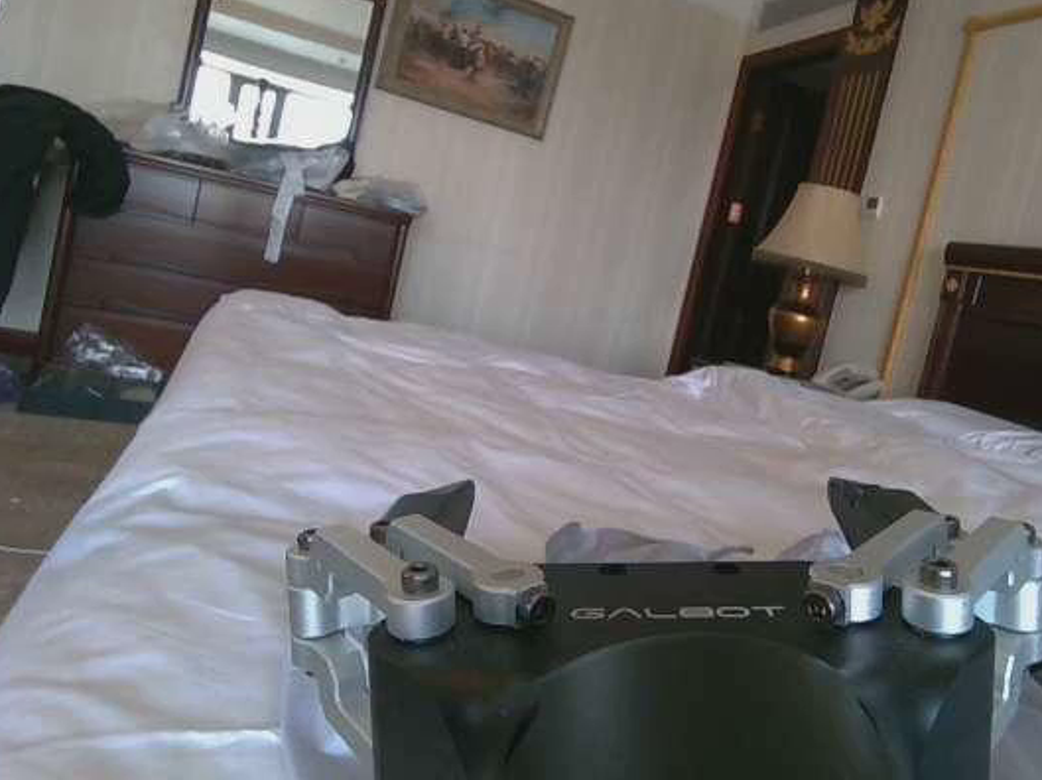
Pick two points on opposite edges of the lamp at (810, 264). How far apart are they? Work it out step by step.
True size ≈ 70.1 cm
Edge pixels: (804, 184), (817, 358)
Size in pixels = √((817 - 804)² + (358 - 184)²) = 174 px
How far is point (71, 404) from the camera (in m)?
2.54
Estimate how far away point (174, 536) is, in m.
0.49
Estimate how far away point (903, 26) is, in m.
3.07
